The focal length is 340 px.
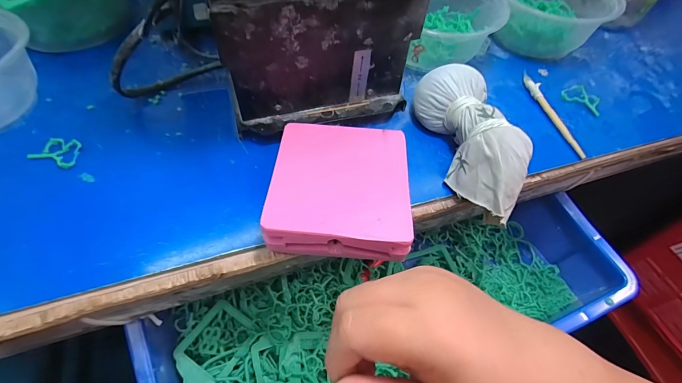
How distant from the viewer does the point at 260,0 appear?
220mm

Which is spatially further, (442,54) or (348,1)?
(442,54)

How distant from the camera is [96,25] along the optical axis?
1.182 ft

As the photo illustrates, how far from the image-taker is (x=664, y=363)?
0.493 metres

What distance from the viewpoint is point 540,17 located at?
0.349 metres

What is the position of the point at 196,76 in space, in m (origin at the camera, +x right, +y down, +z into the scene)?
(-0.148, -0.118, 0.347)

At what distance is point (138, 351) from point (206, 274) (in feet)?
0.315

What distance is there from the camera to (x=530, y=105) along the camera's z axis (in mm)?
343

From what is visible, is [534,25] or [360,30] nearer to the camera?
[360,30]

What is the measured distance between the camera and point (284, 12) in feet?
0.743

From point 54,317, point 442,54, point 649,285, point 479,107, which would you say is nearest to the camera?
point 54,317

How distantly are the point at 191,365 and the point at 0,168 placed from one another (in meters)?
0.223

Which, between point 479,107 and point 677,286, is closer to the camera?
point 479,107

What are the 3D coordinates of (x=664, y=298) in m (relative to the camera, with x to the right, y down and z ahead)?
(0.447, 0.148, 0.468)

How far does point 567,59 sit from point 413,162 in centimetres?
26.0

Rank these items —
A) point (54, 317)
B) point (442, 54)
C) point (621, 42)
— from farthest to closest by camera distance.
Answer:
1. point (621, 42)
2. point (442, 54)
3. point (54, 317)

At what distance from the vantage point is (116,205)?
0.874 feet

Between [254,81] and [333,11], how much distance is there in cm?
8.0

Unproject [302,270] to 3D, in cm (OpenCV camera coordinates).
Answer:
(-4.1, 8.5, 36.4)

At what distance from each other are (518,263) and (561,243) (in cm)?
5.0

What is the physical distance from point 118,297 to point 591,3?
1.789 ft

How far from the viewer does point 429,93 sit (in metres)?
0.296

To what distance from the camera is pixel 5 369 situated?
723 mm
